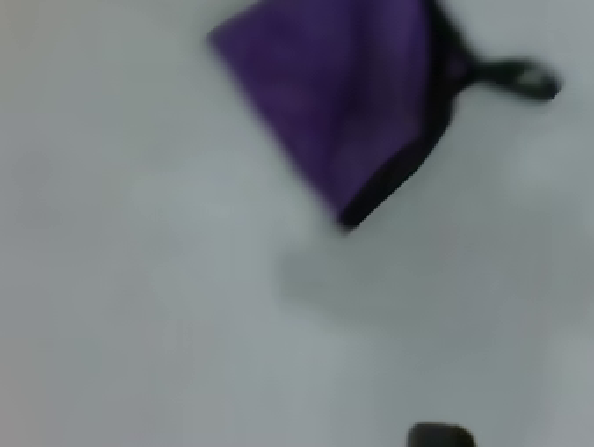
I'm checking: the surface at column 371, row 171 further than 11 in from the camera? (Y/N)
Y
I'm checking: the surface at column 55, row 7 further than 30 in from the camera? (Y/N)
N
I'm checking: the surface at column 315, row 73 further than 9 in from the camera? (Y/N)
Y
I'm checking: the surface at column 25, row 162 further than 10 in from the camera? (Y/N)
Y
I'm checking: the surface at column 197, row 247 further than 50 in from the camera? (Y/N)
N
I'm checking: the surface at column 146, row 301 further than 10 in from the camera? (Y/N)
Y
